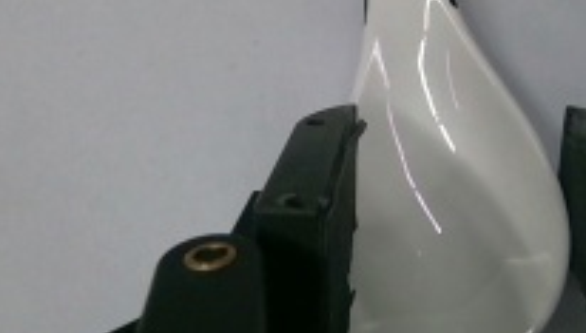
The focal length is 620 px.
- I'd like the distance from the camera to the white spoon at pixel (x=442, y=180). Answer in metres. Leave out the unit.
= 0.091
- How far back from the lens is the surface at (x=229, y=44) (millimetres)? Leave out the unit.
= 141
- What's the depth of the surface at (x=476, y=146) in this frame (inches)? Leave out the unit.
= 3.5
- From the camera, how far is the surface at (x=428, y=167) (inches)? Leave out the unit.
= 3.7
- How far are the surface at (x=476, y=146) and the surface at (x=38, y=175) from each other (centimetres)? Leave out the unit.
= 10.0
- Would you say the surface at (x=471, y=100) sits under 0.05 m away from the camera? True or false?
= false
